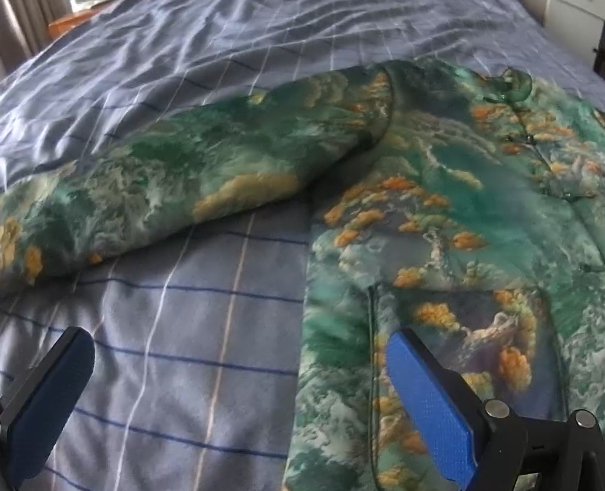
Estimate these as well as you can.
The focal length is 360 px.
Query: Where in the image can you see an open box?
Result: no open box visible
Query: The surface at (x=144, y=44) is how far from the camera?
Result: 23.6 inches
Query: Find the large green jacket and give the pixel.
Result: (x=504, y=251)
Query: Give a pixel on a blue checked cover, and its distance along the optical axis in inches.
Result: (x=240, y=34), 23.6 inches
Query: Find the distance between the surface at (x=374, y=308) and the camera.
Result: 8.7 inches
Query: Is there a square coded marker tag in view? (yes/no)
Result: no
